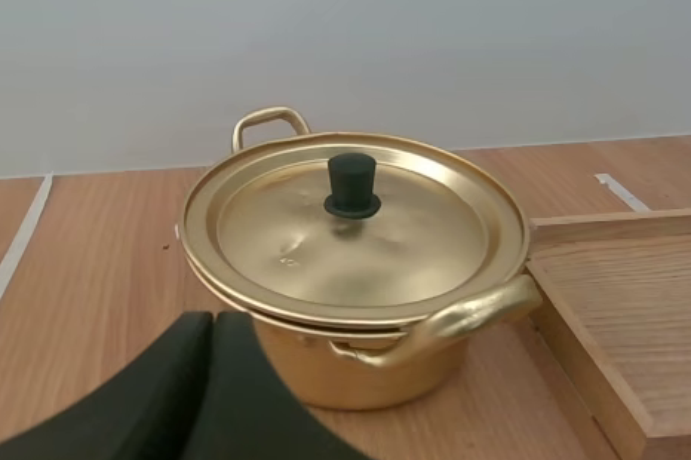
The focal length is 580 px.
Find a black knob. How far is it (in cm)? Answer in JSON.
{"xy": [352, 187], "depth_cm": 27.4}
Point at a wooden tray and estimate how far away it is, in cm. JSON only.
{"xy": [645, 330], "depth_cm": 30.2}
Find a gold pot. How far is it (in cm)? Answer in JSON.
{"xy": [364, 285], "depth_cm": 24.5}
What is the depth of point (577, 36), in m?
0.47
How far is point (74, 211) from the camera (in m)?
0.44
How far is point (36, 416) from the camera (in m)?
0.28
